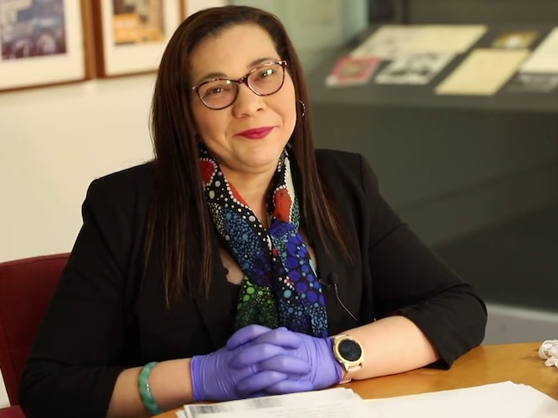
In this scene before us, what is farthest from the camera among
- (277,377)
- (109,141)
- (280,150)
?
(109,141)

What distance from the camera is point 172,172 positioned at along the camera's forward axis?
76.0 inches

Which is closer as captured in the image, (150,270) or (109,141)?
(150,270)

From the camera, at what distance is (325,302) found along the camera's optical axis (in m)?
1.94

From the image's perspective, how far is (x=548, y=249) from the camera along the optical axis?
4.17 m

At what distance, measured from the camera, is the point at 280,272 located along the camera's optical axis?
1.87 meters

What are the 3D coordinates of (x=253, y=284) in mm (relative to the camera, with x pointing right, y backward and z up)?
(-48, -1882, -141)

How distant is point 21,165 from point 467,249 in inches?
75.7

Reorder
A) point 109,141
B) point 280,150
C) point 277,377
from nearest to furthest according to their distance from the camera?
1. point 277,377
2. point 280,150
3. point 109,141

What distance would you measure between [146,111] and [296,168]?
2359 mm

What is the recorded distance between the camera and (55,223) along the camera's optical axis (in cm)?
384

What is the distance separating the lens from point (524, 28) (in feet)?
13.4

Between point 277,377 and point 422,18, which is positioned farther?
point 422,18

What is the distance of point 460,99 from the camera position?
4.28m

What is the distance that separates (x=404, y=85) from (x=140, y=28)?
118 cm

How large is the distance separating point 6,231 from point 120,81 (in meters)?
0.86

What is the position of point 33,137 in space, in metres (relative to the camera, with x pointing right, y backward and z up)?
(-0.89, -3.69, 0.26)

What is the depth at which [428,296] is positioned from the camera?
6.49ft

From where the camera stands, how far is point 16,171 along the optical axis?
11.9 ft

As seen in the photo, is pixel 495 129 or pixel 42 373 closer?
pixel 42 373

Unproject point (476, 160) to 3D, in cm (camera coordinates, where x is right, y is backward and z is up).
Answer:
(84, -428, 20)

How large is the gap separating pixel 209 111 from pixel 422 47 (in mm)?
2683

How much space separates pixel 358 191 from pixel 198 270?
15.5 inches
